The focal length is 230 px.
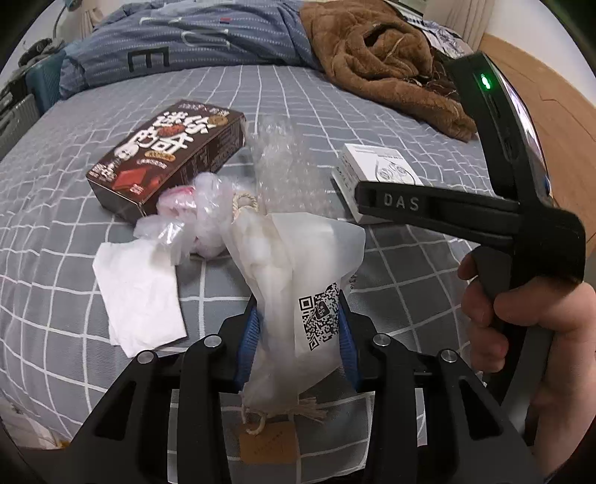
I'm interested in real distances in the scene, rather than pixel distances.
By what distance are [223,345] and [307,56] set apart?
0.80 m

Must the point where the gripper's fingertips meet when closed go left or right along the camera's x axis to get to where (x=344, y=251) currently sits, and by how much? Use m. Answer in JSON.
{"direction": "right", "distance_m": 0.022}

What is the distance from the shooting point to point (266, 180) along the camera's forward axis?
0.15 m

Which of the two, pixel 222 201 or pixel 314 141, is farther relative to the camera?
pixel 314 141

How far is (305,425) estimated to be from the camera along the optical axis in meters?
0.10

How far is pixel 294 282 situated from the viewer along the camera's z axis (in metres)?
0.10

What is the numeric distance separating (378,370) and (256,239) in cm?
7.2

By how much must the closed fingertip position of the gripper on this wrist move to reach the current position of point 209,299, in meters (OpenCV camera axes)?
(-0.057, 0.002, 0.013)

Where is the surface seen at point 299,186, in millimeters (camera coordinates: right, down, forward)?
(2, -40, 156)

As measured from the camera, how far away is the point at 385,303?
6.24 inches

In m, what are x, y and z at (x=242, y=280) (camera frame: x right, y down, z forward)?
(-0.037, 0.025, 0.156)

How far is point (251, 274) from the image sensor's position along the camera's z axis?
9.5cm

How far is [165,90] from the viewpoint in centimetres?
37.8

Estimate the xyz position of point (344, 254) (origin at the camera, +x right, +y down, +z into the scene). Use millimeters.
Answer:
(22, 5, 102)

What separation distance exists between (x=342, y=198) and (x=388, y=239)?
0.202 ft

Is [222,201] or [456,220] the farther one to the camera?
[222,201]

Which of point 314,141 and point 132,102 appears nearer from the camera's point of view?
point 314,141

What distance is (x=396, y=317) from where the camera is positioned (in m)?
0.15

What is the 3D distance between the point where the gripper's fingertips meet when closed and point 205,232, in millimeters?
71

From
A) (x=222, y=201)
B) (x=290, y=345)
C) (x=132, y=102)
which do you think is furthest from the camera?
(x=132, y=102)

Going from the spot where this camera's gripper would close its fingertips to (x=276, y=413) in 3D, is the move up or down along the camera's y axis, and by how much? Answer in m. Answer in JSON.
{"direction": "down", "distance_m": 0.058}

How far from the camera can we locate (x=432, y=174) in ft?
0.99

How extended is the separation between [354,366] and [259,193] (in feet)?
0.39

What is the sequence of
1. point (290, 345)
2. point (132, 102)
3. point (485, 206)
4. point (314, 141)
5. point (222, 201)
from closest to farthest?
point (485, 206), point (290, 345), point (222, 201), point (314, 141), point (132, 102)

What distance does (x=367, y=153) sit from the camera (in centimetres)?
19.8

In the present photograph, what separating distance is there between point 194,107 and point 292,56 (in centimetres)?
58.8

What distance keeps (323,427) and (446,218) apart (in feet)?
0.44
